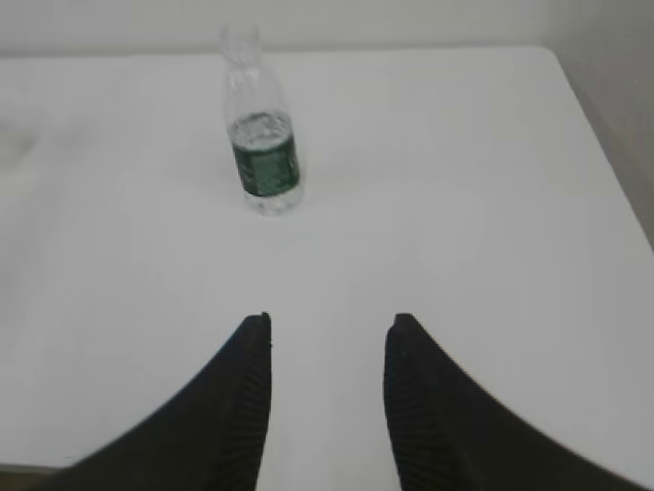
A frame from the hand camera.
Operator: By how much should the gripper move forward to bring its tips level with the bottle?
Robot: 33.7 centimetres
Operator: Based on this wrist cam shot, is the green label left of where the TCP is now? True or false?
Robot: True
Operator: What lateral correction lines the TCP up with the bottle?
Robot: Left by 5.0 centimetres
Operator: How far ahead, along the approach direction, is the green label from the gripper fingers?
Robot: 34.0 centimetres
